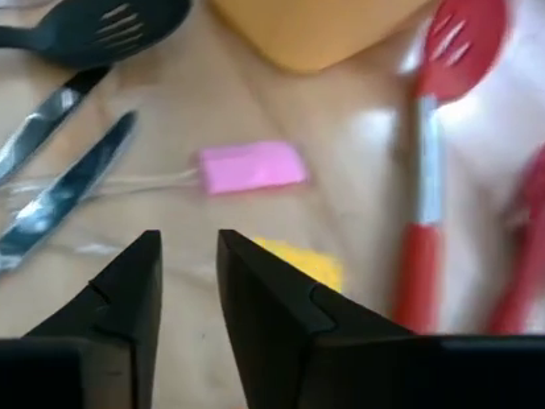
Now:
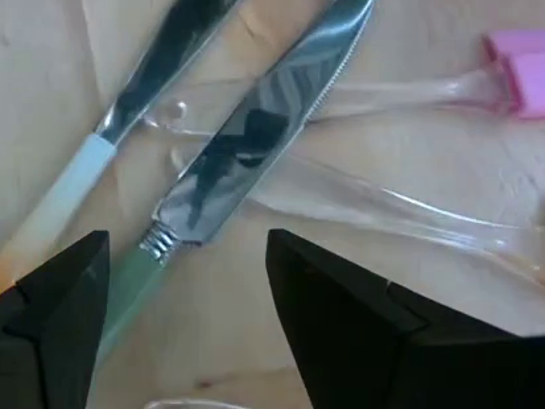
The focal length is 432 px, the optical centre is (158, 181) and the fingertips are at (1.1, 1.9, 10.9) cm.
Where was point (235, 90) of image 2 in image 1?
[47, 180]
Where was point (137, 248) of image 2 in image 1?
out of view
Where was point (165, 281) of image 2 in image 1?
out of view
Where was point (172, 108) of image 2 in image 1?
[7, 192]
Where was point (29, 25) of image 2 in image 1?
out of view
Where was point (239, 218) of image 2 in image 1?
[41, 253]
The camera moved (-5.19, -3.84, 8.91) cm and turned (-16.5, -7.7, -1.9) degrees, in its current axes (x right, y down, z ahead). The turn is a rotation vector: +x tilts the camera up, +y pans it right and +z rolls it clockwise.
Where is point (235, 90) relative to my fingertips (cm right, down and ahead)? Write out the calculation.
Match in image 1: (47, 180)
Lens distortion: small
Without the rotation = (47, 180) rotated by (16.5, 7.7, 1.9) degrees = (106, 51)
Shift in x = 106 - 235 = -129 px
Pixels from centre = 106 - 158 = -52 px
Depth = (focal length * move right - pixels from centre * move ahead) / shift = (432 * (-5.19) - (-52) * 8.91) / (-129) = (-2242.08 - (-463.32)) / (-129) = -1778.76 / (-129) = 13.8 cm
Right of the camera = (x - centre x) * depth / focal length = (235 - 158) * 13.8 / 432 = 2.5 cm
Down from the camera = (y - centre y) * depth / focal length = (90 - 181) * 13.8 / 432 = -2.9 cm
From the fingertips = (right, down, depth) - fingertips = (2.5, -2.9, 13.8) - (1.1, 1.9, 10.9) = (1.4, -4.8, 2.9) cm
If I closed now, would that point be between the fingertips? no
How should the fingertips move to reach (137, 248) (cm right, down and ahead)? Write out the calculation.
Match in image 1: out of view, so can't triangulate
Depth ~ 12.1 cm
Right of the camera = (x - centre x) * depth / focal length = (137 - 158) * 12.1 / 432 = -0.6 cm
Down from the camera = (y - centre y) * depth / focal length = (248 - 181) * 12.1 / 432 = 1.9 cm
From the fingertips = (right, down, depth) - fingertips = (-0.6, 1.9, 12.1) - (1.1, 1.9, 10.9) = (-1.7, 0.0, 1.2) cm
If I closed now, would that point be between the fingertips? maybe
